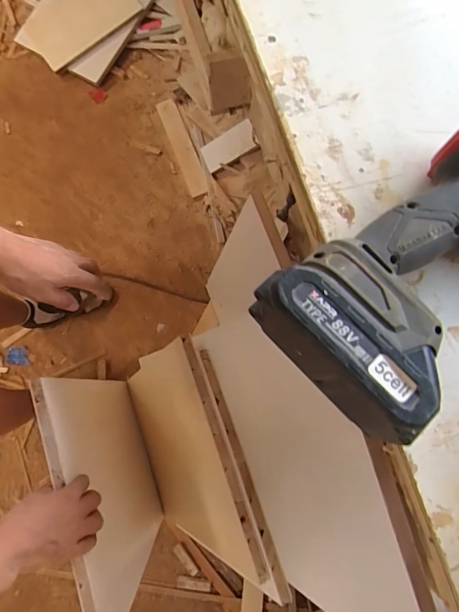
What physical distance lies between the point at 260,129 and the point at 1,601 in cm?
120.5

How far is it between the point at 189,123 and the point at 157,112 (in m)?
0.139

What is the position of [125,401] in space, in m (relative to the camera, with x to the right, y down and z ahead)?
(-0.256, 0.237, 0.945)

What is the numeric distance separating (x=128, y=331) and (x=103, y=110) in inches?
29.35

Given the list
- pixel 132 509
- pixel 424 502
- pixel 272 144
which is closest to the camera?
pixel 424 502

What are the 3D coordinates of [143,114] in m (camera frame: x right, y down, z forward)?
(-0.279, -0.623, 1.245)

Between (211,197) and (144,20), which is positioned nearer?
(211,197)

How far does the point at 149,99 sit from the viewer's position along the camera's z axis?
123.2 cm

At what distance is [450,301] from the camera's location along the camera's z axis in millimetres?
282

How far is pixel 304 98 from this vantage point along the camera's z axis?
0.324 meters

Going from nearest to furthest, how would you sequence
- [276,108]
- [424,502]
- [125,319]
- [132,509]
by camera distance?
[424,502]
[276,108]
[132,509]
[125,319]

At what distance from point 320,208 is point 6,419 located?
0.735 meters

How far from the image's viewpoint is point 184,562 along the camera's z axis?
0.959 meters

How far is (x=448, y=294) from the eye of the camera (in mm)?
283

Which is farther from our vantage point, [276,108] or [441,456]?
[276,108]

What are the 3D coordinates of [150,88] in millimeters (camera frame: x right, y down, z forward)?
(-256, -709, 1248)

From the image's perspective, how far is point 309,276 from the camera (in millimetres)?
211

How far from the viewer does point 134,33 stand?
1269 mm

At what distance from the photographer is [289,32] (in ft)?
1.112

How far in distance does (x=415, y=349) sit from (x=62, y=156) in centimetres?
128.6

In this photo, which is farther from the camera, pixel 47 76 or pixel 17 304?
pixel 47 76

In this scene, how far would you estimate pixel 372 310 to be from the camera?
208mm

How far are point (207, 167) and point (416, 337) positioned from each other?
104.7 centimetres
